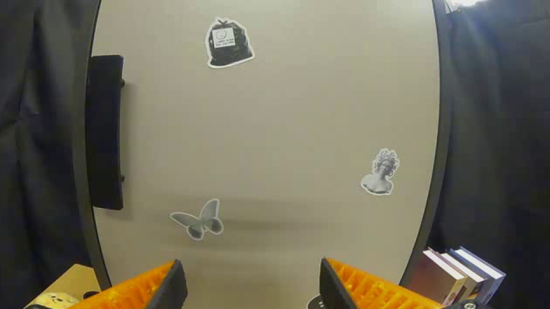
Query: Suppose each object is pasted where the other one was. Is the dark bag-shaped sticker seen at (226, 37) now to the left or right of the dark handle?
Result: Left.
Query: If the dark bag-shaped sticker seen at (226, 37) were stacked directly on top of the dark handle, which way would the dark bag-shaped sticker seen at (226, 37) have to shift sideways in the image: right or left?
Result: Left.
